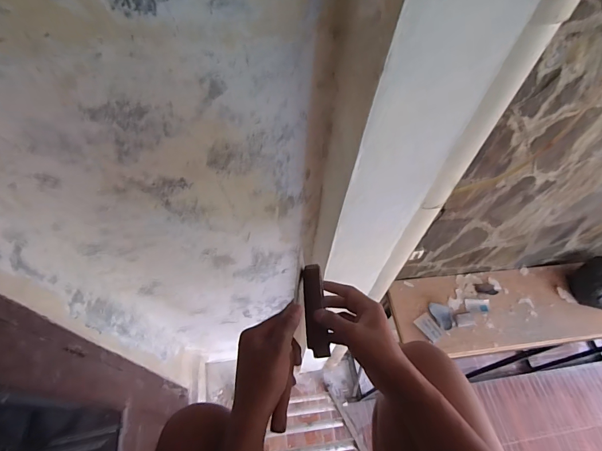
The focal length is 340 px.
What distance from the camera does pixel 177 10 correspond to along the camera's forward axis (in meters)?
0.450

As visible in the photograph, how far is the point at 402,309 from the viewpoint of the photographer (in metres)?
1.275

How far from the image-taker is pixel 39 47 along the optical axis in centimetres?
46.2

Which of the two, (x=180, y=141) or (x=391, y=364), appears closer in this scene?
(x=391, y=364)

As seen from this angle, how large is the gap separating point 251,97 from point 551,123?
0.617 metres

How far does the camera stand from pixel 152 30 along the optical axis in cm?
46.8

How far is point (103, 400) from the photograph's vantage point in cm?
97.0

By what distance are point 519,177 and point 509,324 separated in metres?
0.698

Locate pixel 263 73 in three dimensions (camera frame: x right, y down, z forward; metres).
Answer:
(-0.062, -0.249, 0.551)

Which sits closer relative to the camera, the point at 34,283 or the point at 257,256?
the point at 34,283

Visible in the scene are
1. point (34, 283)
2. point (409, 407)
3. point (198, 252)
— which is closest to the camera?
point (409, 407)

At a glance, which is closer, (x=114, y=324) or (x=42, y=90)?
(x=42, y=90)

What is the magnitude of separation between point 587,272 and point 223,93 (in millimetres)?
1504

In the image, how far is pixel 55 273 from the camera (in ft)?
2.654

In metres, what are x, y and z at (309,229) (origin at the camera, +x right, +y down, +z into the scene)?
(0.024, 0.012, 0.988)

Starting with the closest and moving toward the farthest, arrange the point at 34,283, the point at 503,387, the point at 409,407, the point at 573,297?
the point at 409,407
the point at 34,283
the point at 573,297
the point at 503,387

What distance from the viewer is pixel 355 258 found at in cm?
86.0

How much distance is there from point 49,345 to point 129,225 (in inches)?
12.10

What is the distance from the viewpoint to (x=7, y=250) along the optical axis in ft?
2.186

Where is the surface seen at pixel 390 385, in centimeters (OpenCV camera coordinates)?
(10.0, 17.9, 37.6)

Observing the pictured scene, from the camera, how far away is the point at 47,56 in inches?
18.67

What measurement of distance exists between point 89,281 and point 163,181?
44.5 centimetres

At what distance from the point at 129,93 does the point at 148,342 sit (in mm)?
1090
